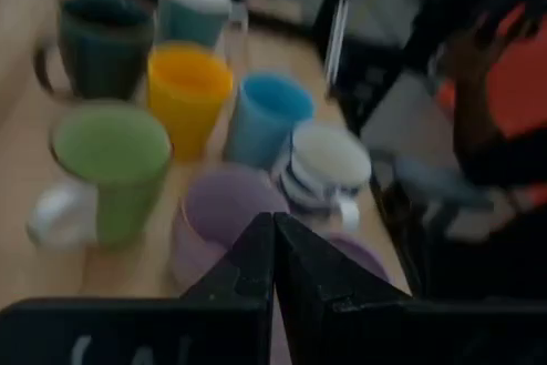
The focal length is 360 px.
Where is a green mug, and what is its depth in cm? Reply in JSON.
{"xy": [110, 141], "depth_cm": 29.8}
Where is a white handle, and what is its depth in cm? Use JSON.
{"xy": [62, 216], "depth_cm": 24.6}
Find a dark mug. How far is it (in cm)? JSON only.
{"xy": [104, 41], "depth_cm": 34.4}
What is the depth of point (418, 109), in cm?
280.3
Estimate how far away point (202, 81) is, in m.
0.408
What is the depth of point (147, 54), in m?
0.392
